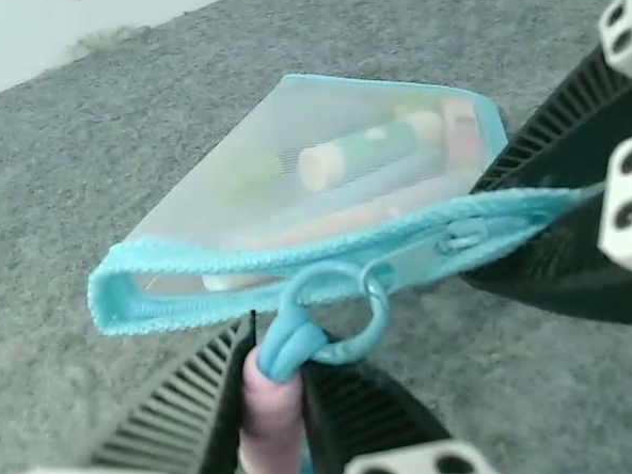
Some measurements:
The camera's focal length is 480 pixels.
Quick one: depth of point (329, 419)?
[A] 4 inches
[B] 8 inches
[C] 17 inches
[A] 4 inches
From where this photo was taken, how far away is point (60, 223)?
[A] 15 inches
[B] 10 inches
[B] 10 inches
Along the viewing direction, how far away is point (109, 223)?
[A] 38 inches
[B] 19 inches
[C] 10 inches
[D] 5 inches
[C] 10 inches
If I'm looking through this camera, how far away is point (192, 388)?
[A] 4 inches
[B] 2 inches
[A] 4 inches
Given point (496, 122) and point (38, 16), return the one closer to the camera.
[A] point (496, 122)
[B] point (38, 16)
[A] point (496, 122)
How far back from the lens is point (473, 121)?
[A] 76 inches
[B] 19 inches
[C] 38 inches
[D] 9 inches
[D] 9 inches
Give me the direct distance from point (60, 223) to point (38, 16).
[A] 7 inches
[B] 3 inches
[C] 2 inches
[A] 7 inches
